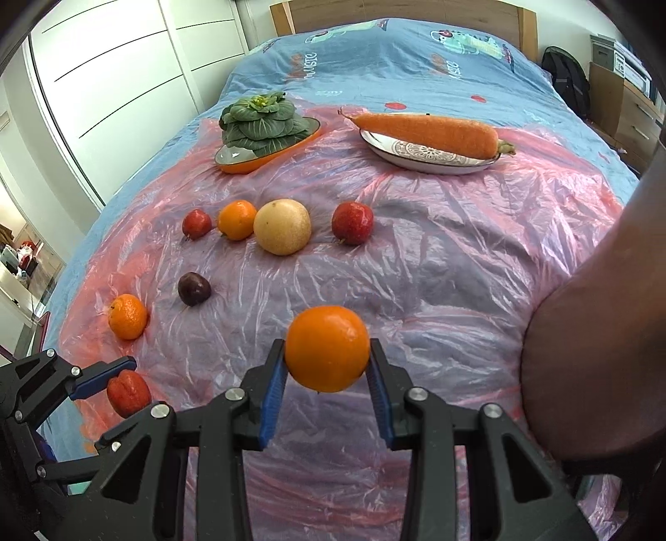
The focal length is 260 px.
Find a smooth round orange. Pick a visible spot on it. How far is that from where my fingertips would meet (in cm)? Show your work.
Where the fingertips would meet: at (327, 349), depth ≈ 12.9 cm
Smooth round orange: at (327, 348), depth ≈ 9.6 cm
Ahead = object depth - fingertip depth = 9.6 - 12.9 = -3.3 cm
Right of the fingertips ≈ -0.1 cm
Down from the fingertips ≈ -1.0 cm
Straight-line distance = sqrt(ahead^2 + right^2 + down^2) = sqrt((-3.3)^2 + (-0.1)^2 + (-1.0)^2) = 3.4 cm
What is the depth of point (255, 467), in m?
0.118
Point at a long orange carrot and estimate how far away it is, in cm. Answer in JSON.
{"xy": [465, 137], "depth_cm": 23.0}
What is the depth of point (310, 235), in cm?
21.9
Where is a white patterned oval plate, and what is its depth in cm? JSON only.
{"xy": [406, 151], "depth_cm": 28.0}
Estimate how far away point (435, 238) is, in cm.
18.0
